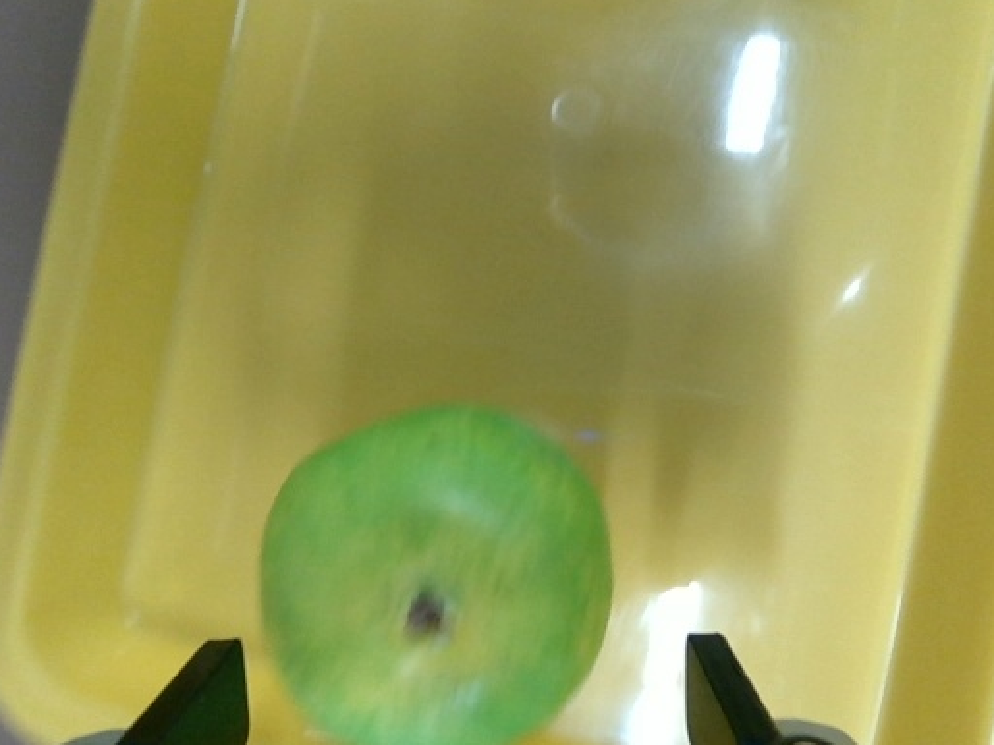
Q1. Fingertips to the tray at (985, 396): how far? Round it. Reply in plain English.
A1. From the end effector fingertips to the tray at (985, 396) it is 5 in.

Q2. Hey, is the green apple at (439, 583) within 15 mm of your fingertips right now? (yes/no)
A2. No.

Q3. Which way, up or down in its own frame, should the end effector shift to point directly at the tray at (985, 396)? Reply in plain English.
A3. In the gripper's frame, the vertical direction toward the tray at (985, 396) is up.

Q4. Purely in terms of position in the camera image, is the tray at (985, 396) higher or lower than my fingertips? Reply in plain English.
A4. In the camera image, the tray at (985, 396) appears higher than the fingertips.

